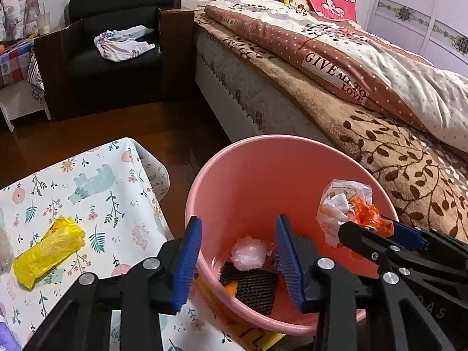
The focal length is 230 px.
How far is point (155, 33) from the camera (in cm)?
115.9
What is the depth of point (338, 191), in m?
0.174
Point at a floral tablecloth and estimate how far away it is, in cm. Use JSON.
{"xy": [99, 185], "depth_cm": 22.3}
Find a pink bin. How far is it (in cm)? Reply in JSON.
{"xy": [216, 171], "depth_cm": 23.0}
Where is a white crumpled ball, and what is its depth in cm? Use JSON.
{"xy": [251, 251], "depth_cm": 33.9}
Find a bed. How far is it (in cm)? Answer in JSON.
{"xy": [402, 156], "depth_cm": 32.1}
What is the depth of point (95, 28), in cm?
105.3
